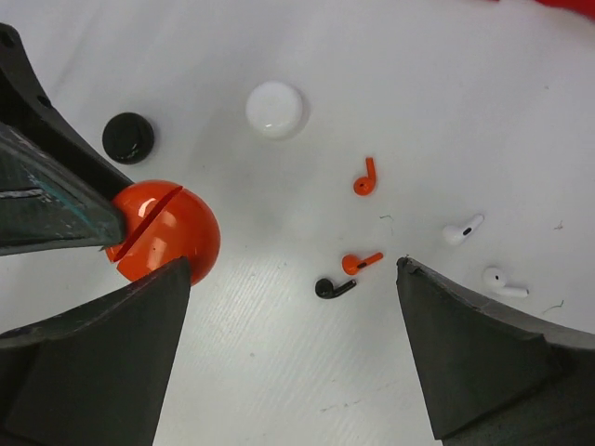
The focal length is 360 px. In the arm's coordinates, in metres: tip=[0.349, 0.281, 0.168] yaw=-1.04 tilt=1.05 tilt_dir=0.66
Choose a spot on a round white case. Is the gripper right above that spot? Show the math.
Round white case: pixel (275, 109)
Spot straight below the gripper: (333, 271)
Offset right in the picture ≈ -0.044 m
Offset up in the picture ≈ 0.132 m
Picture right, in the arm's axes = (cos(yaw), sin(yaw)) = (cos(-1.04), sin(-1.04)) = (0.506, -0.862)
Picture up, in the arm's axes = (-sin(yaw), cos(yaw)) = (0.862, 0.506)
Move = offset right · picture right + offset up · picture up = -0.044 · (0.506, -0.862) + 0.132 · (0.862, 0.506) = (0.092, 0.105) m
Target = tip + move = (0.349, 0.281) + (0.092, 0.105) = (0.441, 0.386) m
Length of the move = √(0.092² + 0.105²) = 0.140 m
Lined up (within 0.02 m)? 0.140 ≥ 0.02, so no
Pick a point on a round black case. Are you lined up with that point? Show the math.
Round black case: pixel (128, 137)
Spot straight below the gripper: (333, 271)
Offset right in the picture ≈ -0.182 m
Offset up in the picture ≈ 0.121 m
Picture right, in the arm's axes = (cos(yaw), sin(yaw)) = (cos(-1.04), sin(-1.04)) = (0.506, -0.862)
Picture up, in the arm's axes = (-sin(yaw), cos(yaw)) = (0.862, 0.506)
Move = offset right · picture right + offset up · picture up = -0.182 · (0.506, -0.862) + 0.121 · (0.862, 0.506) = (0.012, 0.218) m
Target = tip + move = (0.349, 0.281) + (0.012, 0.218) = (0.361, 0.499) m
Length of the move = √(0.012² + 0.218²) = 0.218 m
Lined up (within 0.02 m)? 0.218 ≥ 0.02, so no
